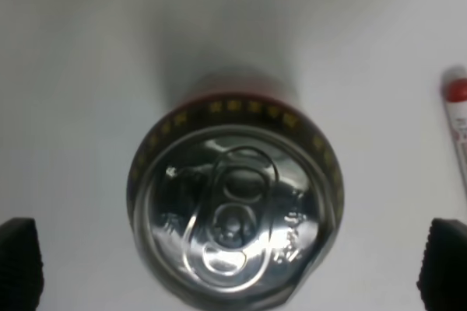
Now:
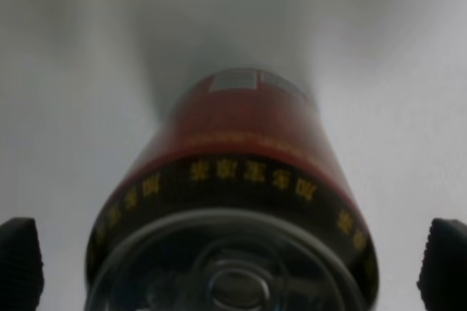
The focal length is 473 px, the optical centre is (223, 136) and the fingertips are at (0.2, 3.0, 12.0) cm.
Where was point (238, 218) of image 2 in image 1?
[244, 134]
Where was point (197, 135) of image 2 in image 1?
[211, 91]
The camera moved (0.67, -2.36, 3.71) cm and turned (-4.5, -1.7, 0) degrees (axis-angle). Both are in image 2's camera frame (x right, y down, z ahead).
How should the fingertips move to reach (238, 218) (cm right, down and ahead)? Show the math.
Match in image 1: (244, 134)
Lens distortion: small
Without the rotation = (244, 134) rotated by (4.5, 1.7, 0) degrees = (258, 97)
Disparity in y = 97 - 218 = -121 px
Pixels from centre = 97 - 136 = -39 px
Depth = (focal length · move down - pixels from centre · move ahead) / disparity = (473 · (-2.36) - (-39) · 3.71) / (-121) = (-1116.28 - (-144.69)) / (-121) = -971.59 / (-121) = 8.0 cm
Right of the camera = (x - centre x) · depth / focal length = (238 - 223) · 8.0 / 473 = 0.3 cm
Down from the camera = (y - centre y) · depth / focal length = (218 - 136) · 8.0 / 473 = 1.4 cm
Offset = (right, down, depth) - fingertips = (0.3, 1.4, 8.0) - (0.2, 3.0, 12.0) = (0.1, -1.6, -4.0) cm
Between the fingers? no
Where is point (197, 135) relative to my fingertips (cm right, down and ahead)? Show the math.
Match in image 1: (211, 91)
Lens distortion: small
Without the rotation = (211, 91) rotated by (4.5, 1.7, 0) degrees = (225, 53)
Disparity in y = 53 - 135 = -82 px
Pixels from centre = 53 - 136 = -83 px
Depth = (focal length · move down - pixels from centre · move ahead) / disparity = (473 · (-2.36) - (-83) · 3.71) / (-82) = (-1116.28 - (-307.93)) / (-82) = -808.35 / (-82) = 9.9 cm
Right of the camera = (x - centre x) · depth / focal length = (197 - 223) · 9.9 / 473 = -0.5 cm
Down from the camera = (y - centre y) · depth / focal length = (135 - 136) · 9.9 / 473 = 0.0 cm
Offset = (right, down, depth) - fingertips = (-0.5, 0.0, 9.9) - (0.2, 3.0, 12.0) = (-0.7, -3.0, -2.1) cm
Between the fingers? no
